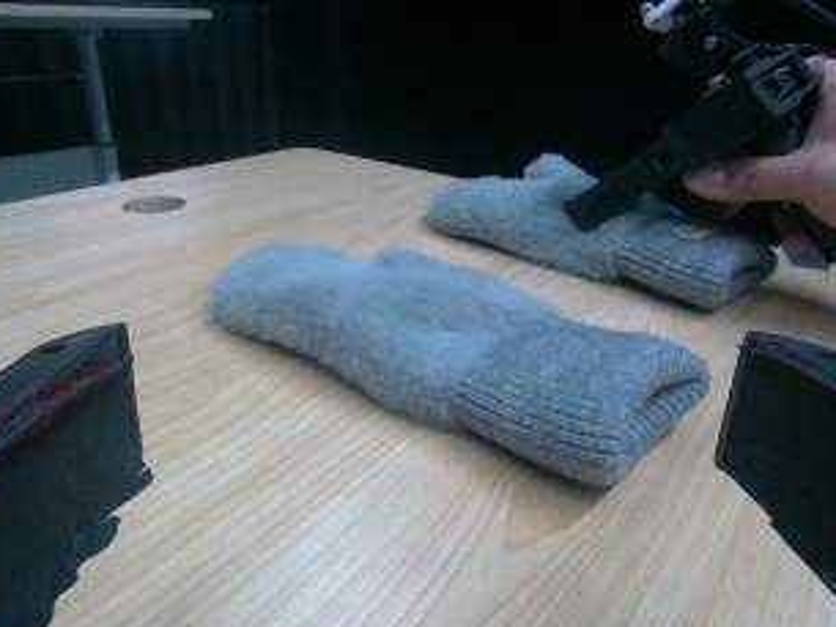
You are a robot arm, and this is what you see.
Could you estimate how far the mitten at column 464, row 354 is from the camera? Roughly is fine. 23 centimeters
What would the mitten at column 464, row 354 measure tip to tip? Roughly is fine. 21 centimeters
